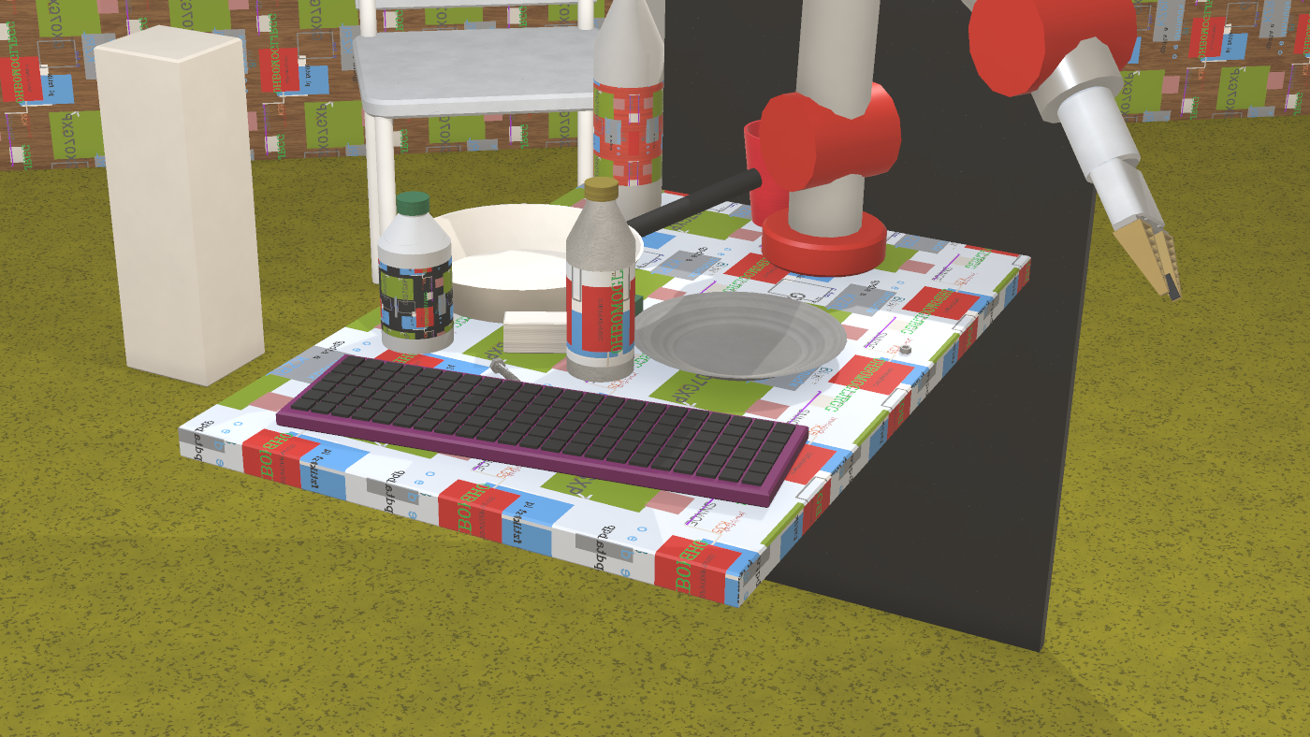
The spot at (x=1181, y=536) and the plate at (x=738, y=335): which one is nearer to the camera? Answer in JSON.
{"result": "plate at (x=738, y=335)"}
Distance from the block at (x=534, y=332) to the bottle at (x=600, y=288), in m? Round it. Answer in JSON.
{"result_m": 0.1}
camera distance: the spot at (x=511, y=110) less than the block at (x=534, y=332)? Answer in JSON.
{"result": false}
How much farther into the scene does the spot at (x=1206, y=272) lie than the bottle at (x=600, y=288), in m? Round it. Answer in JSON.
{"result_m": 2.0}
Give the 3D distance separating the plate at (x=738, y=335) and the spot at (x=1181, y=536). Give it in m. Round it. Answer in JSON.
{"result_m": 1.2}
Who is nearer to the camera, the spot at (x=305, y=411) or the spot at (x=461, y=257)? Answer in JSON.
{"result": "spot at (x=305, y=411)"}
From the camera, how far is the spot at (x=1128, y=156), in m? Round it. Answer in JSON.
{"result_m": 1.7}
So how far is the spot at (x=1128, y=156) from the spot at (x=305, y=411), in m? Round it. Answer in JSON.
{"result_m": 0.7}
